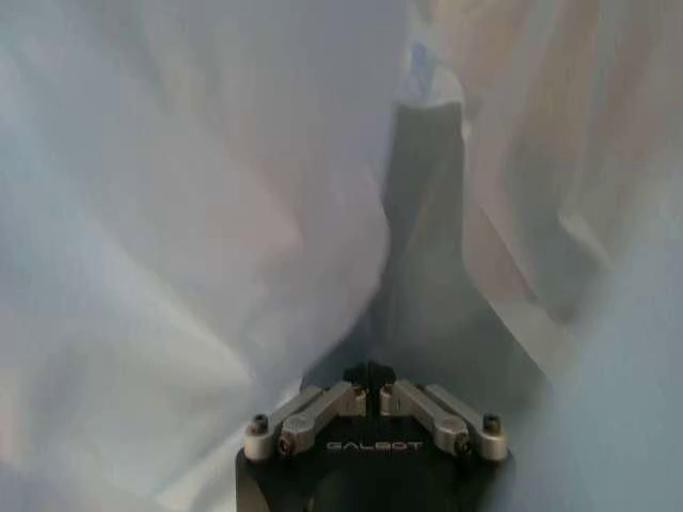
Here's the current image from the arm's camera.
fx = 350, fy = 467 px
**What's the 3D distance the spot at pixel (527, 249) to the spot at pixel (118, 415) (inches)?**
22.4

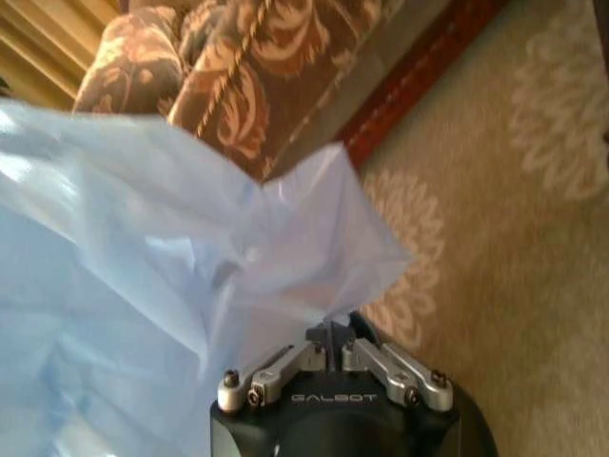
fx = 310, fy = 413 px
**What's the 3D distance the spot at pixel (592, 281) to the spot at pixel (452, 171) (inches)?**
11.7

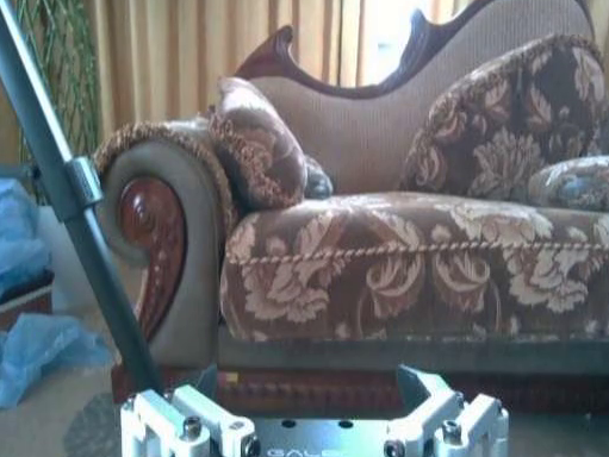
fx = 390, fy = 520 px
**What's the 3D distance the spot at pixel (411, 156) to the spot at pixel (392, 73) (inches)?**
16.8

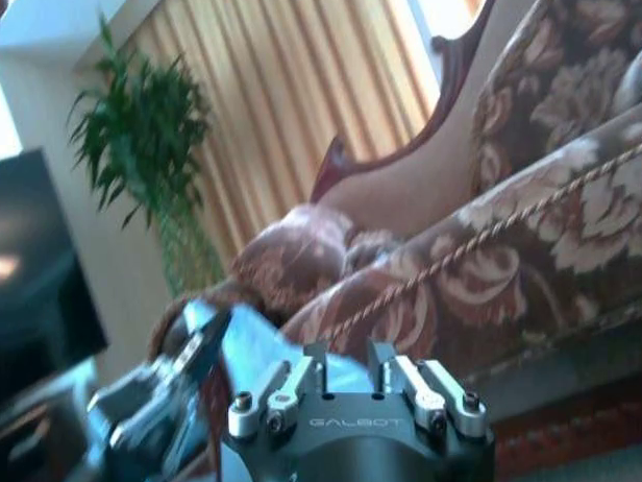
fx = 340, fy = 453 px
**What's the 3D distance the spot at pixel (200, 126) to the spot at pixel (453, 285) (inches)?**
76.4

